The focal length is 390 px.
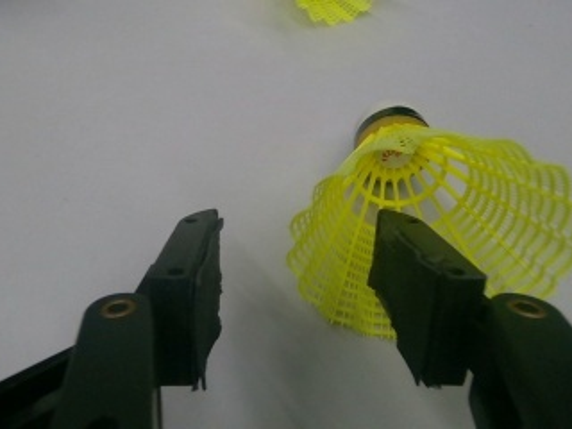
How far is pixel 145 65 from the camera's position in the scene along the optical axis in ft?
0.600

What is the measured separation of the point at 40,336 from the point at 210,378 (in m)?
0.050

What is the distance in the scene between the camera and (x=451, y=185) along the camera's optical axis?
5.76 inches

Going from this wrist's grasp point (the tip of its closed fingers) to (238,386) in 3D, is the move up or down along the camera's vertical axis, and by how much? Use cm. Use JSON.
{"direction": "down", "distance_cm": 4.0}

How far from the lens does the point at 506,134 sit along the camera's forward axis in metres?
0.179

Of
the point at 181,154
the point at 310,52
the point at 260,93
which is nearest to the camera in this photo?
the point at 181,154

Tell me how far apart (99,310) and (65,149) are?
0.359ft

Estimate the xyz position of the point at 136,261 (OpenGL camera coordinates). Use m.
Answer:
(-0.048, -0.015, -0.123)

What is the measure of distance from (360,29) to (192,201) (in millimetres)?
149

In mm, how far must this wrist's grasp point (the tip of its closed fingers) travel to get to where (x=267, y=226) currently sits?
26

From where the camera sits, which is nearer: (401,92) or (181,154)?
(181,154)

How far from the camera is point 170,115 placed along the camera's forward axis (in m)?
0.164

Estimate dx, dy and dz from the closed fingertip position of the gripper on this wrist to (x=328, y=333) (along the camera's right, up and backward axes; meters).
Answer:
(0.010, -0.029, -0.004)

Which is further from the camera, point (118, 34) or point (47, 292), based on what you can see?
point (118, 34)

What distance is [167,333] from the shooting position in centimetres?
6.7

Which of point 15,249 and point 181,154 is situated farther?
point 181,154

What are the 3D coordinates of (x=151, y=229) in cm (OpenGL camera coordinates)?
(-4.6, -0.5, -13.0)

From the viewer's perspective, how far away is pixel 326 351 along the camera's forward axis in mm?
114

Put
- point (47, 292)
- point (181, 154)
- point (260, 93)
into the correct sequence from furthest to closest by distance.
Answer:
point (260, 93), point (181, 154), point (47, 292)

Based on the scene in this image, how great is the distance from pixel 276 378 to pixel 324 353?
16 mm

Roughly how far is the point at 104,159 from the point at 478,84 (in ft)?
0.591

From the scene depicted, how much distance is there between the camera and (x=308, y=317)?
119mm

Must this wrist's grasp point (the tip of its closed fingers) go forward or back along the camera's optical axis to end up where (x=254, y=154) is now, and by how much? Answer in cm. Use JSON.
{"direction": "forward", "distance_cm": 4.3}

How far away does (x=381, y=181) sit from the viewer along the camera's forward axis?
0.139 metres

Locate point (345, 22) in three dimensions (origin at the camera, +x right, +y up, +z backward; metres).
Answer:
(0.034, 0.110, -0.224)

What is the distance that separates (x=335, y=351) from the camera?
0.114 m

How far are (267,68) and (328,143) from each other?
2.24 inches
